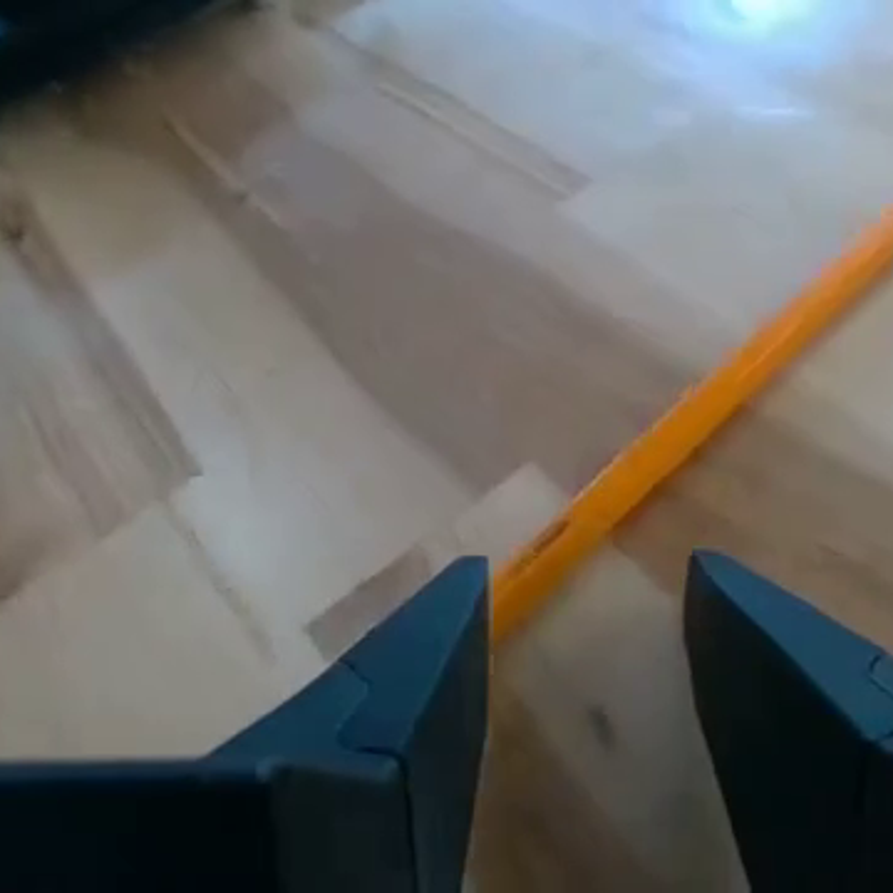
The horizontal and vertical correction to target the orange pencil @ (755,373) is 3.0 cm to the right and 2.2 cm up.
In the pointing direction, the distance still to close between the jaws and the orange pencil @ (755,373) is 3.2 cm.
